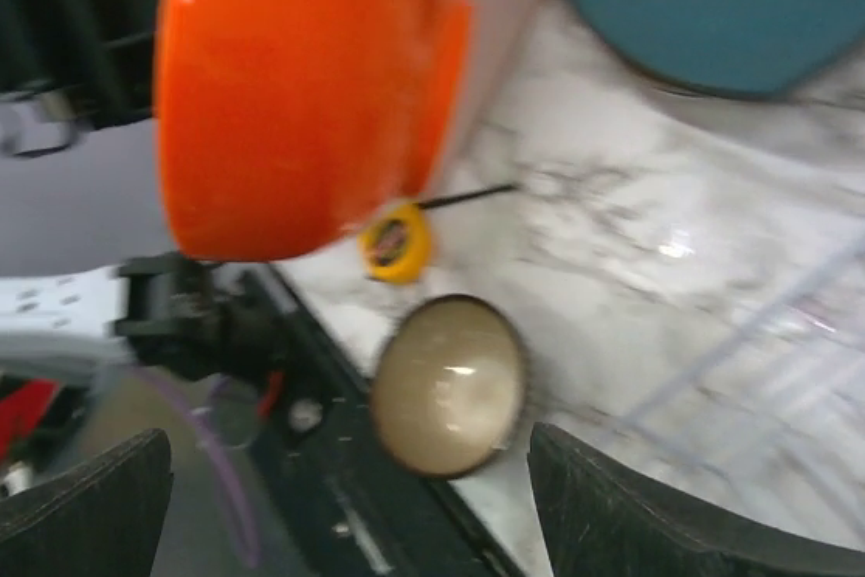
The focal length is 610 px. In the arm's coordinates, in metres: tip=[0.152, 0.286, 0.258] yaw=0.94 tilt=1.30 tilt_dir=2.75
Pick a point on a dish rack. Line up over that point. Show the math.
Dish rack: pixel (757, 430)
Where the gripper would land: (655, 506)
Gap right in the picture ≈ 0.055 m
Gap up in the picture ≈ 0.033 m
Picture right, in the arm's axes = (cos(yaw), sin(yaw)) = (cos(0.94), sin(0.94)) = (0.590, 0.808)
Picture up, in the arm's axes = (-sin(yaw), cos(yaw)) = (-0.808, 0.590)
Move = gap right · picture right + gap up · picture up = 0.055 · (0.590, 0.808) + 0.033 · (-0.808, 0.590) = (0.006, 0.064) m
Goal = tip + move = (0.152, 0.286) + (0.006, 0.064) = (0.158, 0.350) m
Distance to move = √(0.006² + 0.064²) = 0.064 m
Already lined up (within 0.02 m)? 0.064 ≥ 0.02, so no
